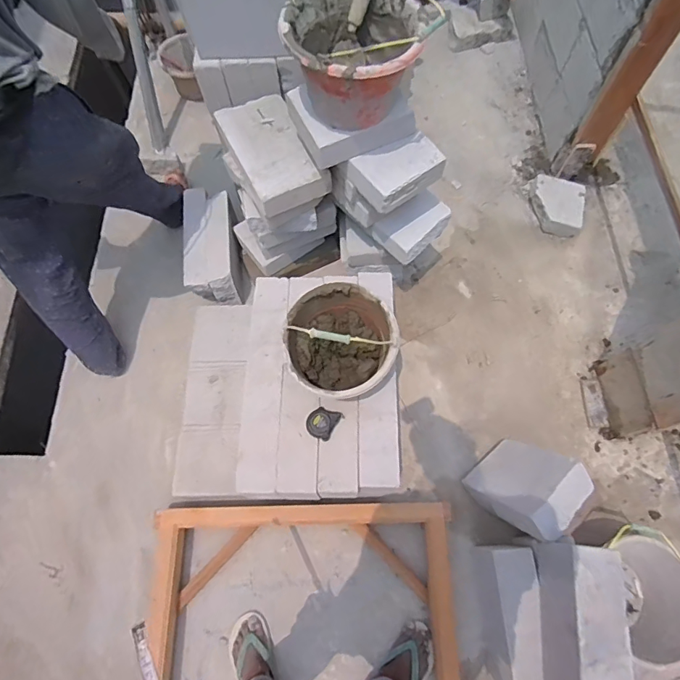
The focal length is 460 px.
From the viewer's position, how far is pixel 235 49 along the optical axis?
1.242 metres

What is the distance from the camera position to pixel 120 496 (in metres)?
1.370

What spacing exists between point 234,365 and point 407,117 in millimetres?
835

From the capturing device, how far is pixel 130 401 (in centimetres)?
144.9

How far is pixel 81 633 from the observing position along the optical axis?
1238mm

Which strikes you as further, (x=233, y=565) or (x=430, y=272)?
(x=430, y=272)

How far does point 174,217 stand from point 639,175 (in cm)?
164.6

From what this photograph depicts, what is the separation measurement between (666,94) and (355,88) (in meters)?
1.565

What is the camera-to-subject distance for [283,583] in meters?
1.273

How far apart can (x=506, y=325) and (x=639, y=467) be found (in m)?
0.573

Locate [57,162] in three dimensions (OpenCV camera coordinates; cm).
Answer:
(-58.9, -37.0, 96.2)

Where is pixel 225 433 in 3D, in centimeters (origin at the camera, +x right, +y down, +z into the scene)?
(-33.2, 27.3, 134.0)

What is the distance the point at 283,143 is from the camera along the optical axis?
1190mm

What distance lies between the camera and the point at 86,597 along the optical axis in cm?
126.5

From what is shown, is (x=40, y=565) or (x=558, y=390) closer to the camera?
(x=40, y=565)

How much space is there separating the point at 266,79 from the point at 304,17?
329 mm

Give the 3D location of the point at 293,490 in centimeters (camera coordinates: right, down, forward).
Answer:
(-11.1, 35.8, 109.8)

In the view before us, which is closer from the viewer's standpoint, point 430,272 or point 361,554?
point 361,554

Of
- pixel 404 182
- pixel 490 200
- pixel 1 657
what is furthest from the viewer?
pixel 490 200

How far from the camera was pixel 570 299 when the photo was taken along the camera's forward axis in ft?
5.064

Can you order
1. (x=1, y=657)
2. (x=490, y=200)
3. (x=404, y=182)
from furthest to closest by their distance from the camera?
(x=490, y=200) → (x=1, y=657) → (x=404, y=182)

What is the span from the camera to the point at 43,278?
1.177m

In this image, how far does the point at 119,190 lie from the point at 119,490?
2.841 feet
